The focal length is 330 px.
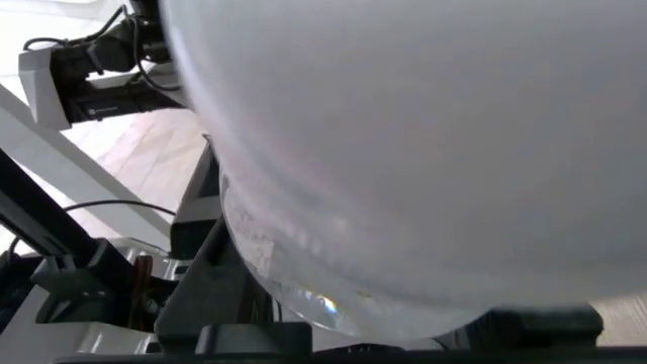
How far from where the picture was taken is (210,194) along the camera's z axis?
27.34 inches

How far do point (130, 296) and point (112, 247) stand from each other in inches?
2.75

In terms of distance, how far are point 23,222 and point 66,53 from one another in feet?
0.983

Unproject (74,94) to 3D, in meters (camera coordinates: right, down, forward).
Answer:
(-0.377, -0.131, 0.500)

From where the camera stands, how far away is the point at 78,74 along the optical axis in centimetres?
48.2

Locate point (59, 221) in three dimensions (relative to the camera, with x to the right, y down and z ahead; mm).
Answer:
(-246, 39, 307)

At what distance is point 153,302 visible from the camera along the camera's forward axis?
400mm

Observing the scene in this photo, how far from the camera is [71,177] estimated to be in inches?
55.82

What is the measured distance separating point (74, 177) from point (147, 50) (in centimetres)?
128.1

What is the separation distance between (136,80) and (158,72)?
0.045 m

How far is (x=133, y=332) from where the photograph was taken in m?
0.366

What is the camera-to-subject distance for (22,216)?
0.936 ft

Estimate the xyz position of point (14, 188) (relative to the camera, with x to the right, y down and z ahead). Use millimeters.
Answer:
(-253, 7, 270)

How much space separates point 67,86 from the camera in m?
0.492

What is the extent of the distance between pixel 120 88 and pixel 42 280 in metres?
0.280

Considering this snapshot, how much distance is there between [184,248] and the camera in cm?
59.2

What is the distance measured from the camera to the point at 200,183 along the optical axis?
73.5 cm
